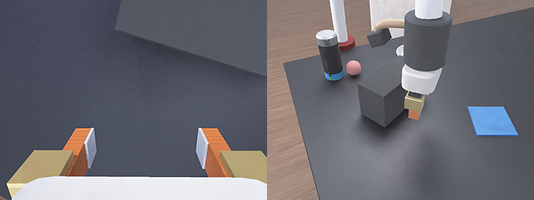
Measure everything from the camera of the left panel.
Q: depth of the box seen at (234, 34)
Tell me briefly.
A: 9.7 cm from the camera.
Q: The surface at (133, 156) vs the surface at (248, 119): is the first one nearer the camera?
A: No.
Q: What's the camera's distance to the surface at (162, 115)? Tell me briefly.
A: Maybe 22.1 cm.
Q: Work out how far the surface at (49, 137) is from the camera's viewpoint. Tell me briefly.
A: 24.6 cm.
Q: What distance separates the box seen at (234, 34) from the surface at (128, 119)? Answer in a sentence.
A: I'd say 15.2 cm.
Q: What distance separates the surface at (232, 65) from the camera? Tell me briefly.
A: About 10.3 cm.
